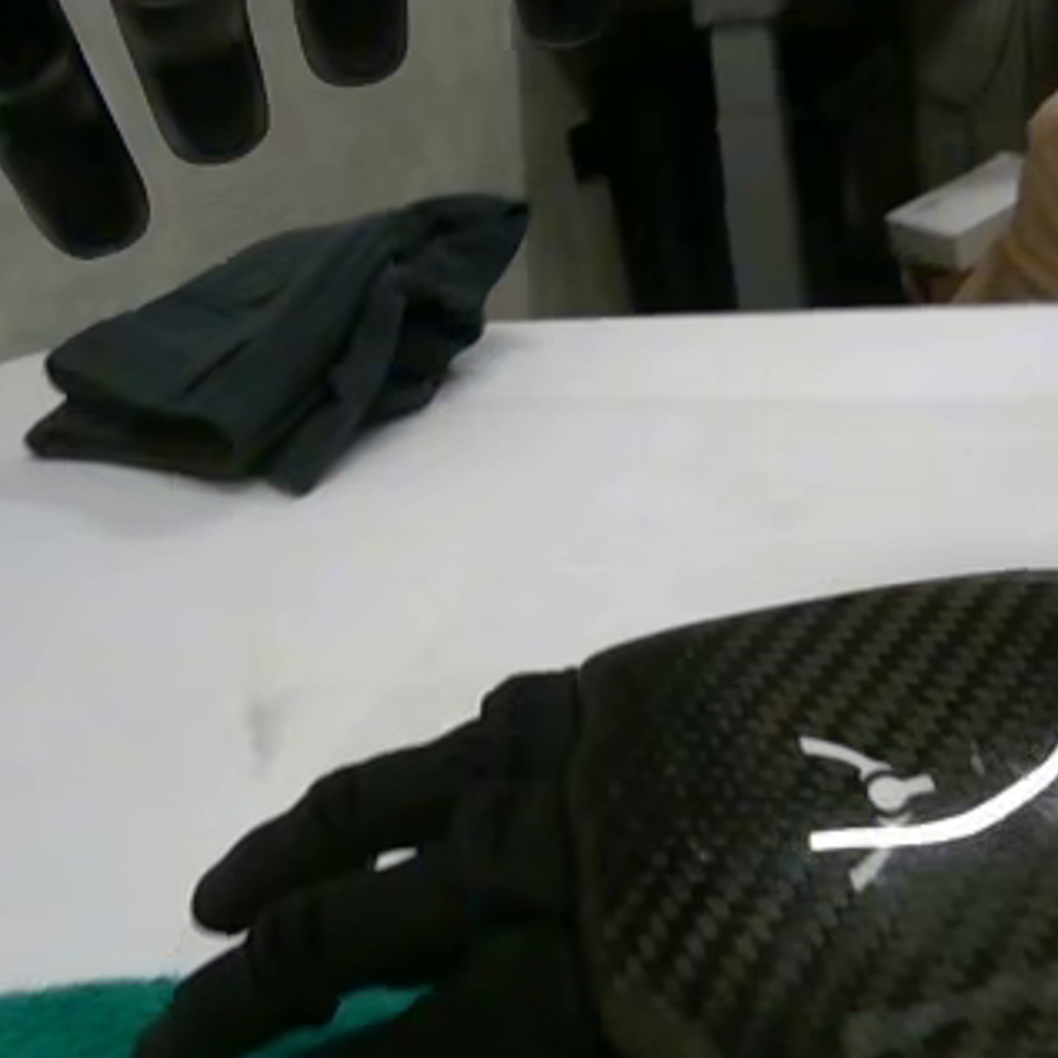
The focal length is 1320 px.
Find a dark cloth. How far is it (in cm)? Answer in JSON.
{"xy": [315, 338], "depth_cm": 64.1}
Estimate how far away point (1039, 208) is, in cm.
131.9
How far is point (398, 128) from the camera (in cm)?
145.9
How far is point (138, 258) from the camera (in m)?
1.094
